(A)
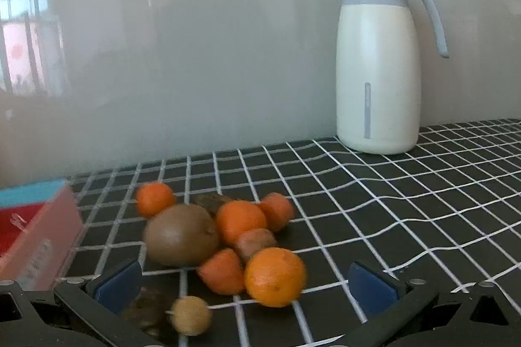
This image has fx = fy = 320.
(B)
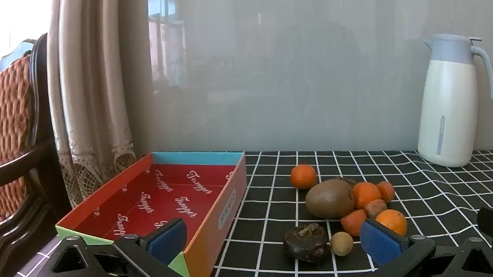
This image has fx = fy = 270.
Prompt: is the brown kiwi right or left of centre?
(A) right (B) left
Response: A

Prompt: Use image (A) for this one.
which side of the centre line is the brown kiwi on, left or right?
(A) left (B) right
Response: A

